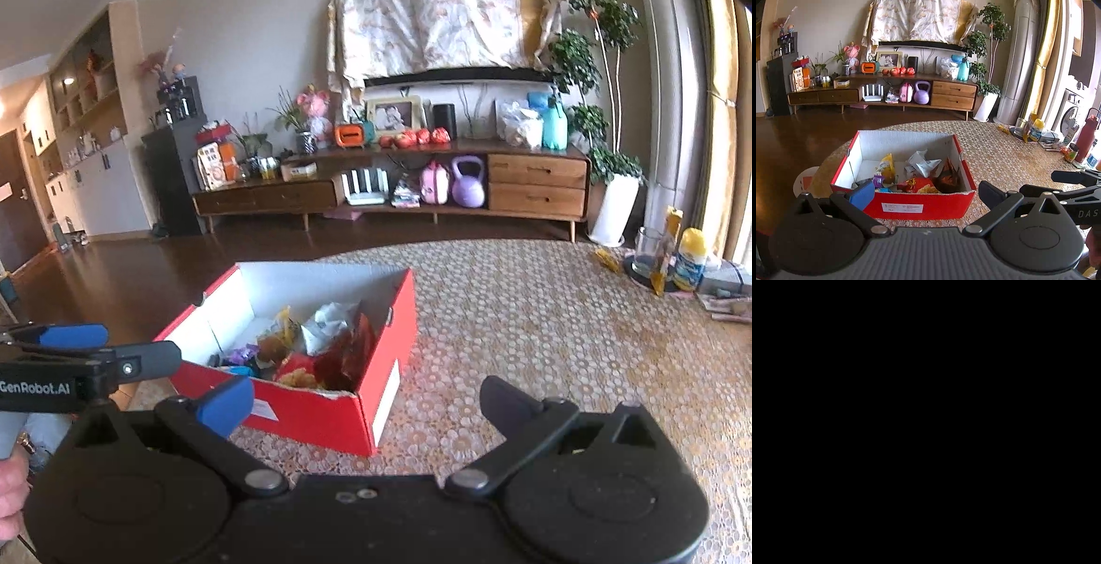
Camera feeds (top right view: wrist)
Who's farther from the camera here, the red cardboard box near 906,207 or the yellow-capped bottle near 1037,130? The yellow-capped bottle
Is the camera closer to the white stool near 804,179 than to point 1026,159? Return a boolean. False
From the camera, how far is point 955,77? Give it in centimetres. About 168.9 centimetres
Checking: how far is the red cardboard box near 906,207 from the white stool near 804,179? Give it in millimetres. About 785 millimetres
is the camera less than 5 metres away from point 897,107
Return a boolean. True
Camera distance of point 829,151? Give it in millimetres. About 1256 millimetres
